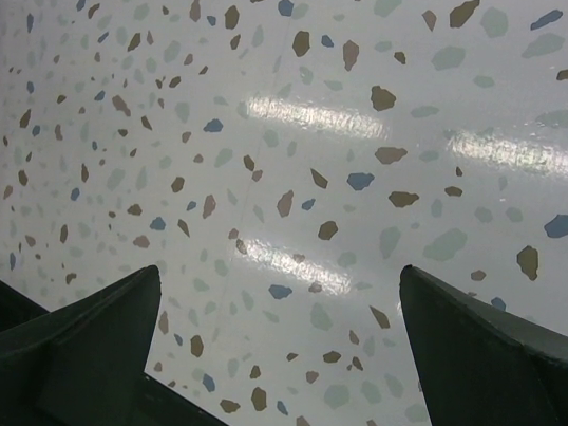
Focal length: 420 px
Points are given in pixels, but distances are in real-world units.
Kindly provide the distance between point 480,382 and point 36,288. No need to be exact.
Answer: 49 centimetres
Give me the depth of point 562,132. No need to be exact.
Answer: 23 centimetres
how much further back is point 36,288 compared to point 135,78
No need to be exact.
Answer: 7 centimetres
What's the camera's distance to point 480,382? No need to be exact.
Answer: 9 centimetres
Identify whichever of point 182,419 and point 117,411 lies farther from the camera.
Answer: Point 182,419
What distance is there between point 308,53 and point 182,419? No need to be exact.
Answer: 32 centimetres
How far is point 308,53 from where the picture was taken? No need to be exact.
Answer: 31 centimetres
